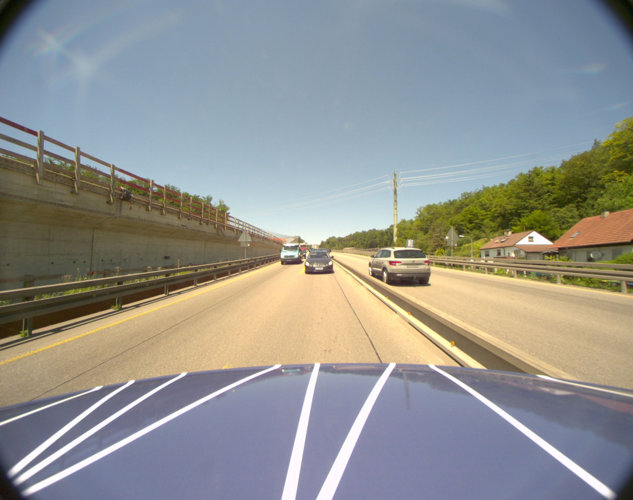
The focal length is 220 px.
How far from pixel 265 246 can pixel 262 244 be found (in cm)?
555

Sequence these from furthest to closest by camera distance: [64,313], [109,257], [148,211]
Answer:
[148,211]
[109,257]
[64,313]

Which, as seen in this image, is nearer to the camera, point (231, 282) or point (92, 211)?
point (92, 211)

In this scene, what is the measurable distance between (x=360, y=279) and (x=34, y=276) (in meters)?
12.3

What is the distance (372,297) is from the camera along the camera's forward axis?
7.44 m

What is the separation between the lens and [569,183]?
190ft

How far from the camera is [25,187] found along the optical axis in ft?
22.6

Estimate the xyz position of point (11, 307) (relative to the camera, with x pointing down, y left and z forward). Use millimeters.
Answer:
(1022, 5715, 4147)

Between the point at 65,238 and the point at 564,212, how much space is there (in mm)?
75228

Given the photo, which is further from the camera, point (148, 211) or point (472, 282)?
point (148, 211)

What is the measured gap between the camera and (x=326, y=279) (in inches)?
483

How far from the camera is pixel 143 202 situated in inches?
454

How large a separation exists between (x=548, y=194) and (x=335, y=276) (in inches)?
2875

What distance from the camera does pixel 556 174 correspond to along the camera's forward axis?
216 ft

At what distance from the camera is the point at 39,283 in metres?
6.90

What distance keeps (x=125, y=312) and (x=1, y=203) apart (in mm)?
4701

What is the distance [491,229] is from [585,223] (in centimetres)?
4275

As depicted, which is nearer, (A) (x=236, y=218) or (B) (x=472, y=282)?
(B) (x=472, y=282)

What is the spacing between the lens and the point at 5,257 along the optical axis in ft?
23.7

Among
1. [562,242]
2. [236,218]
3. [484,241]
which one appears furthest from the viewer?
[484,241]

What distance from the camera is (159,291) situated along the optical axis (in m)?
7.64

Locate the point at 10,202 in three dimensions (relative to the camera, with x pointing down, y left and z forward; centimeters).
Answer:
(-148, 910, 658)

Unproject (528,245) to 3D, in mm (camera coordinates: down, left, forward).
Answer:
(-1351, -39696, 41907)
